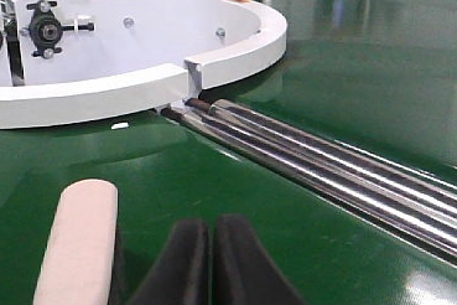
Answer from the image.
I need the approach-axis distance from the fingertips to the narrow pale beige plastic broom near <72, 270>.
A: 8.0cm
B: 3.9cm
C: 16.3cm
D: 1.9cm
Answer: C
How far to the left or right of where the gripper is pointing is the narrow pale beige plastic broom near <72, 270>?
A: right by 6.7cm
B: left by 6.7cm
Answer: B
you need to point at the narrow pale beige plastic broom near <72, 270> - up or down in your camera picture?
A: down
B: up
Answer: A
